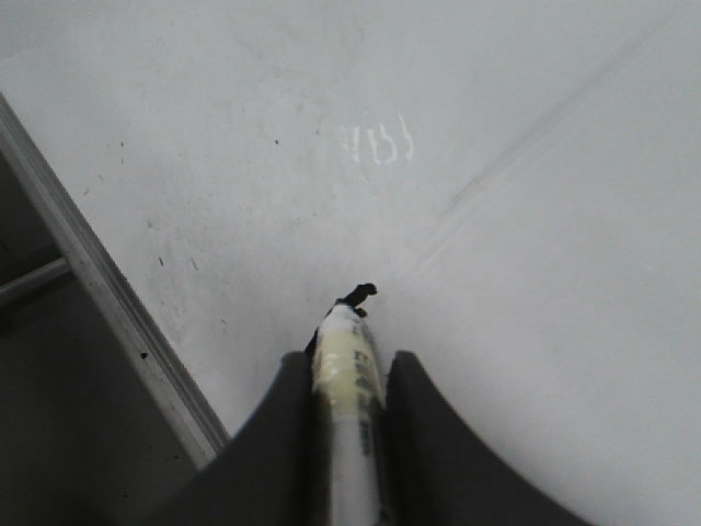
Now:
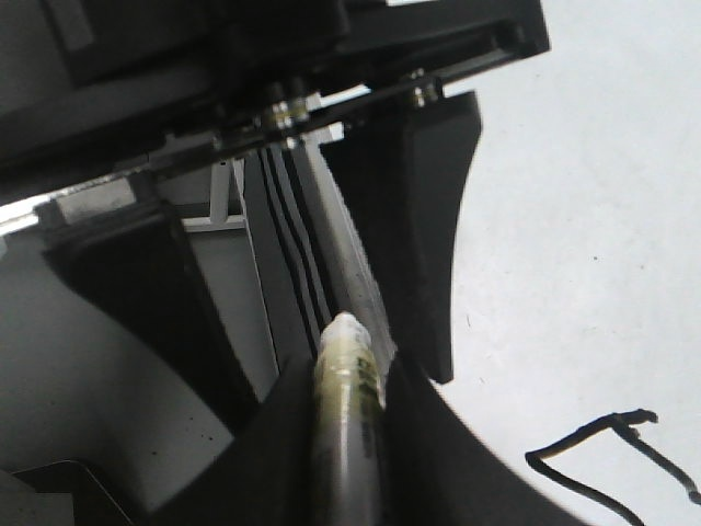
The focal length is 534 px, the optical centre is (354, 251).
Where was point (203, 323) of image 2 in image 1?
moved
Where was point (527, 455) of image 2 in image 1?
hidden
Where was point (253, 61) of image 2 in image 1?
moved
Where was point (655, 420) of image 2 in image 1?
[374, 291]
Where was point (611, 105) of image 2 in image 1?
out of view
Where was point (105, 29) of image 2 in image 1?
moved
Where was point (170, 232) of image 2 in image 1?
moved
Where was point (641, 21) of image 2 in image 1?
out of view
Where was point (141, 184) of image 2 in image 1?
moved
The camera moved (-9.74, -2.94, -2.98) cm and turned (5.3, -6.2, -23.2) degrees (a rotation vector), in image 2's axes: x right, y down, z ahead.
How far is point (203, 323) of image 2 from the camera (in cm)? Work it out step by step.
In image 1: it moved, so can't triangulate
Depth ≈ 10.4 cm
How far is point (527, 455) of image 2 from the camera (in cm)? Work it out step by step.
In image 1: hidden, so can't triangulate
Depth ≈ 22.4 cm
